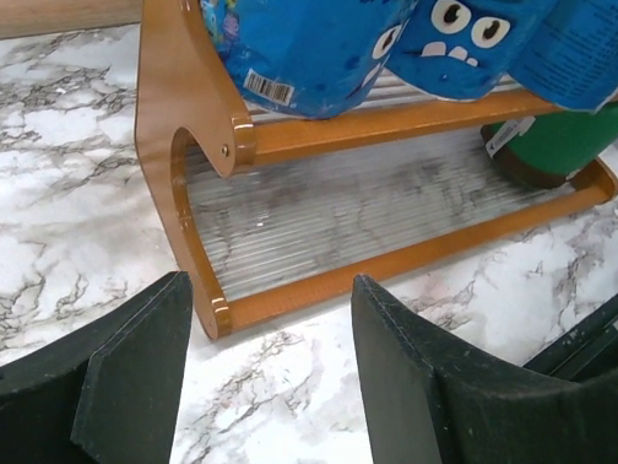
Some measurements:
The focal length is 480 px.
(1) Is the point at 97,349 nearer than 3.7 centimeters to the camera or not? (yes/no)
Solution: no
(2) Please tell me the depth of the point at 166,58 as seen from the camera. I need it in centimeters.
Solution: Close to 28.0 centimeters.
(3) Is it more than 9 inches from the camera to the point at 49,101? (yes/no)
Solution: yes
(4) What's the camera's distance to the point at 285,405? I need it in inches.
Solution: I'd estimate 13.2 inches.
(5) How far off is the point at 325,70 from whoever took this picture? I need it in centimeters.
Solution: About 23.5 centimeters.
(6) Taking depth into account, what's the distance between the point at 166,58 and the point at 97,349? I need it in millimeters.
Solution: Roughly 236 millimeters.
